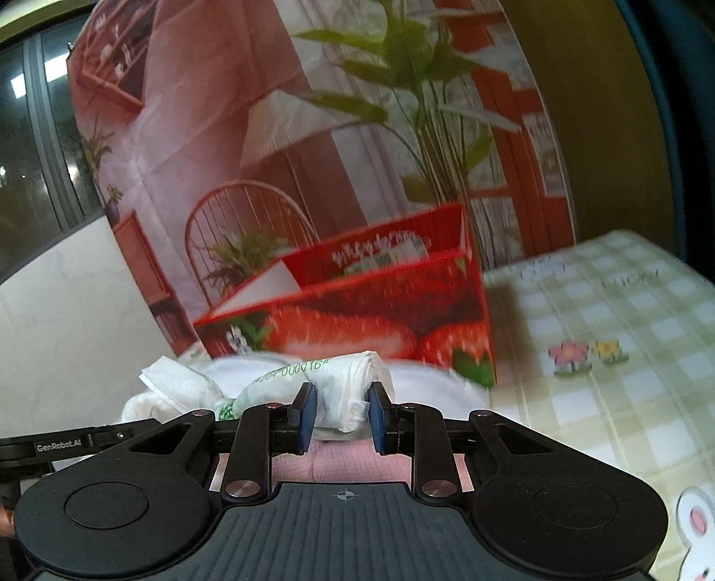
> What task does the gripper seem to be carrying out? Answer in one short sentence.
It seems to be picking up or moving a crumpled white item with green print near an open red box.
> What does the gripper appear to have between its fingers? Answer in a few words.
A crumpled white item with green printing
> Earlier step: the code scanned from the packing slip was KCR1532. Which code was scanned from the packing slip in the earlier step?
KCR1532
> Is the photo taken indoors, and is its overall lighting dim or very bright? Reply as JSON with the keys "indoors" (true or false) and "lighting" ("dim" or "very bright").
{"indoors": true, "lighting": "dim"}
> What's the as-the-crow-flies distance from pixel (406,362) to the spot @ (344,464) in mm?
94
